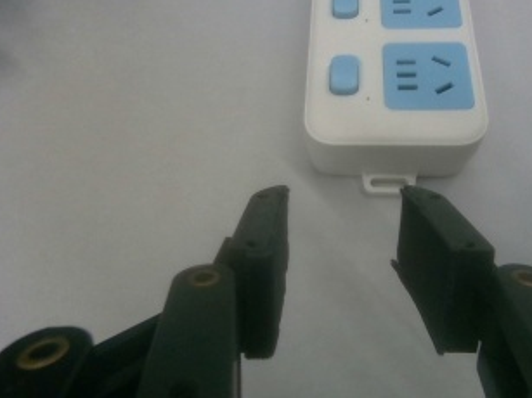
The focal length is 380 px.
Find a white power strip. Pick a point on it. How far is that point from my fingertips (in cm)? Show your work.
Where the fingertips would meet: at (341, 212), depth ≈ 11.2 cm
White power strip: at (397, 113), depth ≈ 14.5 cm
Ahead = object depth - fingertip depth = 14.5 - 11.2 = 3.3 cm
Right of the fingertips ≈ 2.4 cm
Down from the fingertips ≈ -3.6 cm
Straight-line distance = √(ahead² + right² + down²) = √(3.3² + 2.4² + (-3.6)²) = 5.4 cm
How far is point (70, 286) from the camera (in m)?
0.157
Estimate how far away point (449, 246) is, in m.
0.072
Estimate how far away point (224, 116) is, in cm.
18.6
